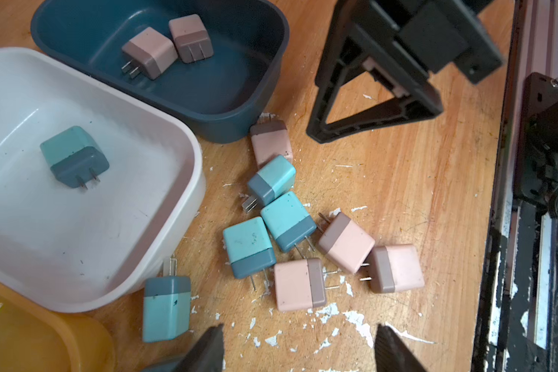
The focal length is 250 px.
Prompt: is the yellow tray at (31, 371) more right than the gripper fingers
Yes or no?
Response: No.

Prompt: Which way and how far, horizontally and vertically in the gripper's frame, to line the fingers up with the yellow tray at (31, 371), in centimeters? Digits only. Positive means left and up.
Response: (22.4, -13.0)

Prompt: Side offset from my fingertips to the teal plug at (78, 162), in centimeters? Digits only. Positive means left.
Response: 21.3

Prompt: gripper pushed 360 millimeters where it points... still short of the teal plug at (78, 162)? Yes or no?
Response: No.

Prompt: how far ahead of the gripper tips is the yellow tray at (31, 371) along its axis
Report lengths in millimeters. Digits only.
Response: 63

